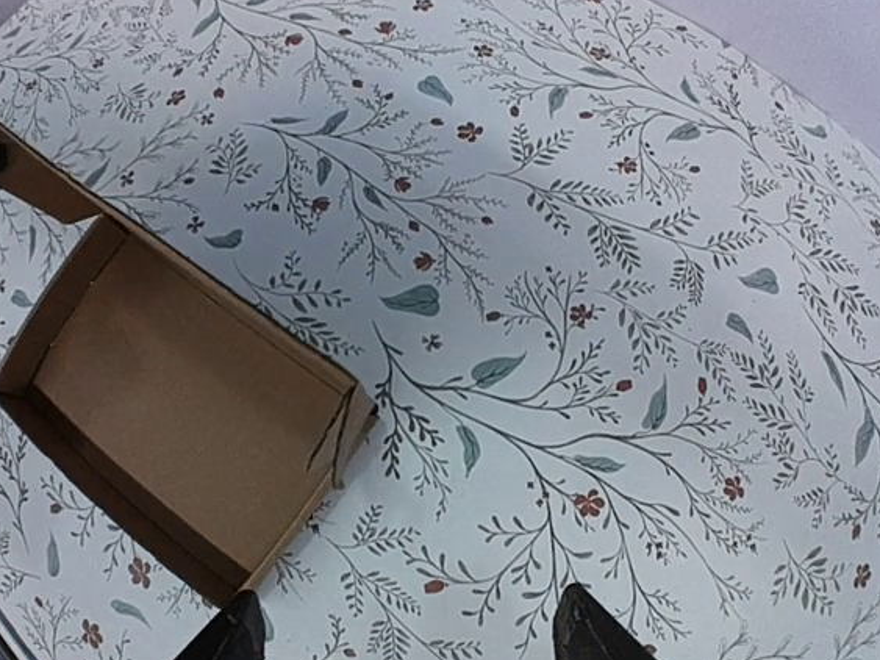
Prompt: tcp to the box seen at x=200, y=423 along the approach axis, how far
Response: Estimated 178 millimeters.

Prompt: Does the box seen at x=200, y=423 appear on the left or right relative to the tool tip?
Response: Left, no doubt.

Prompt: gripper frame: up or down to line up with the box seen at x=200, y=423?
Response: Move the gripper down.

